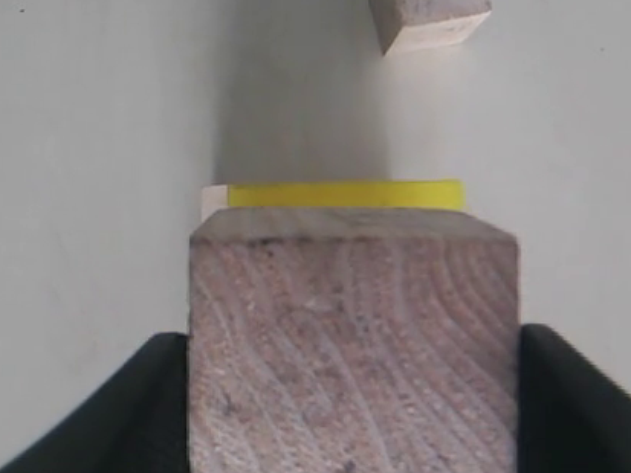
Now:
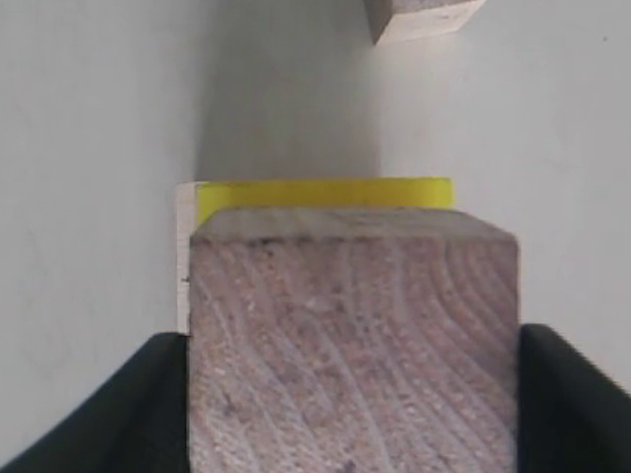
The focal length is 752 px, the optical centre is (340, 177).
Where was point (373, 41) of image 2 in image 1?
[382, 52]
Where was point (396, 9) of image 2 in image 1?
[405, 22]
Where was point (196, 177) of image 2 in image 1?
[215, 181]
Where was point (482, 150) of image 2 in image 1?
[486, 155]
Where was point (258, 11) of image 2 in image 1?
[273, 24]
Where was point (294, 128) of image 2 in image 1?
[307, 135]
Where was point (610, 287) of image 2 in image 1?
[610, 287]
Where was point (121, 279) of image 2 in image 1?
[144, 279]
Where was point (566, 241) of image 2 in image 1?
[567, 243]
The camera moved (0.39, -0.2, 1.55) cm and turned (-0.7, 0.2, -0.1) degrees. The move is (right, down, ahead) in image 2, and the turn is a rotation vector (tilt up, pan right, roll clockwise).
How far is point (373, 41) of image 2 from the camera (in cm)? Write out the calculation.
Match in image 1: (382, 52)
Lens distortion: small
With the camera's turn undone = (382, 52) rotated by (0.7, -0.2, 0.1) degrees = (380, 43)
Parallax in x = 380 - 373 = 7 px, too small to triangulate
Estimated depth ~ 32.7 cm
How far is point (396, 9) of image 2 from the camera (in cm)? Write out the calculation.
Match in image 1: (405, 22)
Lens distortion: small
With the camera's turn undone = (405, 22) rotated by (0.7, -0.2, 0.1) degrees = (403, 13)
Parallax in x = 403 - 396 = 7 px, too small to triangulate
Estimated depth ~ 28.7 cm
